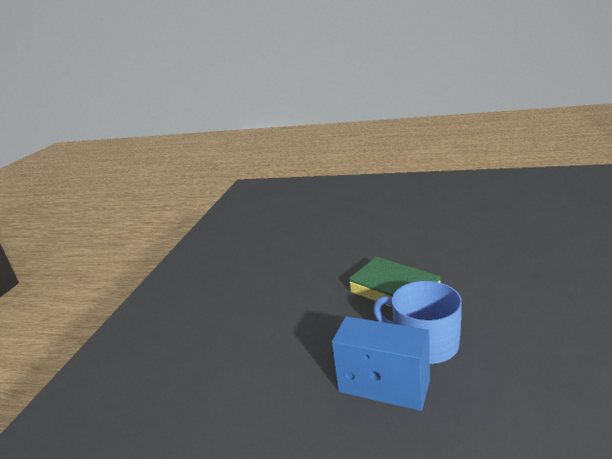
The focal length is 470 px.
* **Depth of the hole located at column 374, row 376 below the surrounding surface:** 0.01 m
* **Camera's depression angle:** 27 deg
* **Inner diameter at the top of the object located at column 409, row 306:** 0.08 m
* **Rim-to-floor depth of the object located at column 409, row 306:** 0.06 m
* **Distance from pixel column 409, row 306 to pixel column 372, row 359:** 0.14 m
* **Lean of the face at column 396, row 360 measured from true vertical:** 0 deg
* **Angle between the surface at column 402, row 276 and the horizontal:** 0 deg
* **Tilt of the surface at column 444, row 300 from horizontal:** 89 deg
